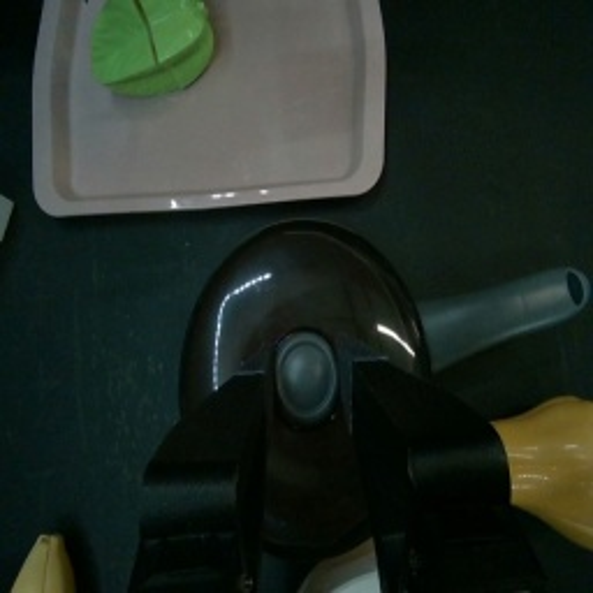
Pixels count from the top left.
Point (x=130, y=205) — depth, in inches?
around 8.5 in
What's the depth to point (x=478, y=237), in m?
around 0.217 m
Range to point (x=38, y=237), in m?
around 0.224 m
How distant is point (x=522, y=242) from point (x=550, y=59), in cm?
around 9.5 cm
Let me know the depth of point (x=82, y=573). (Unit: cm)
around 19.9 cm
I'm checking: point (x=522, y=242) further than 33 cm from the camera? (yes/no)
no
